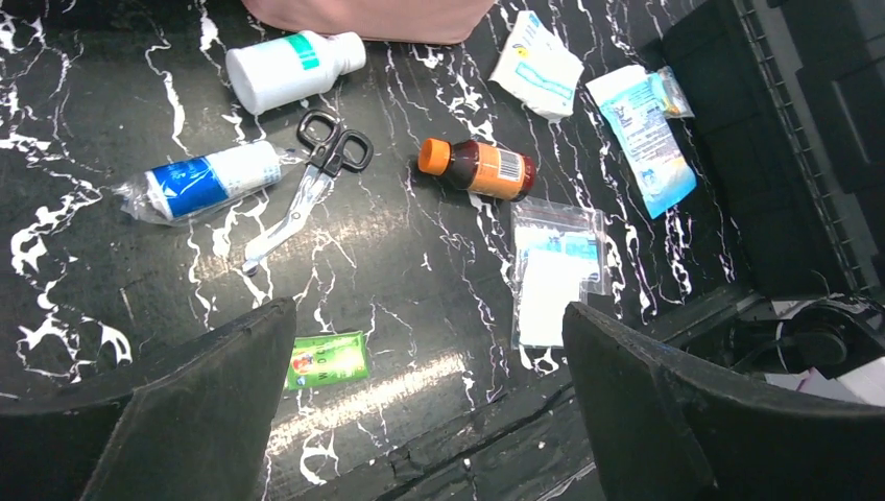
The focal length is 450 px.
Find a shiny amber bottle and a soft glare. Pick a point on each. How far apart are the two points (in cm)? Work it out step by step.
Shiny amber bottle: at (481, 167), depth ≈ 37.8 cm
Soft glare: at (397, 381), depth ≈ 35.6 cm
Difference in the image plane ≈ 18.6 cm
Depth difference = 37.8 - 35.6 = 2.2 cm
Total distance = √(difference in the image plane² + depth difference²) = √(18.6² + 2.2²) = 18.7 cm
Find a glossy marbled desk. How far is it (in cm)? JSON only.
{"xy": [397, 261], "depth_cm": 37.5}
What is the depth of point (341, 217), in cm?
36.0
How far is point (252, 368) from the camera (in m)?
0.114
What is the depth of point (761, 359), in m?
0.505
